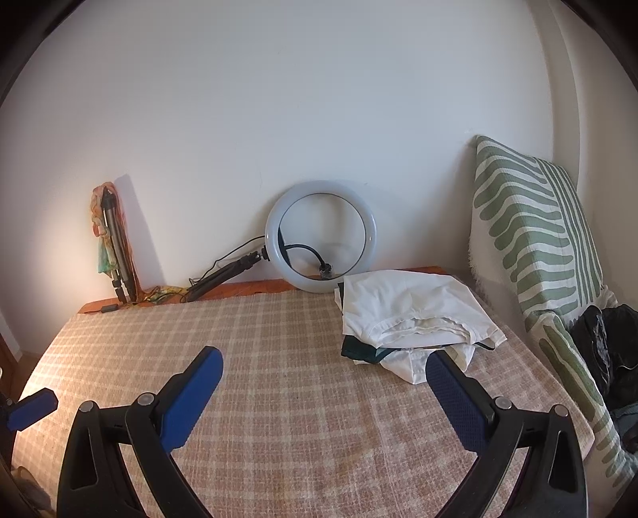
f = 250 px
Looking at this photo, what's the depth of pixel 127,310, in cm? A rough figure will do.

50 cm.

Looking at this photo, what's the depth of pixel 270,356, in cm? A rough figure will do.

41 cm.

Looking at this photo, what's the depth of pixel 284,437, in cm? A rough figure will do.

27 cm.

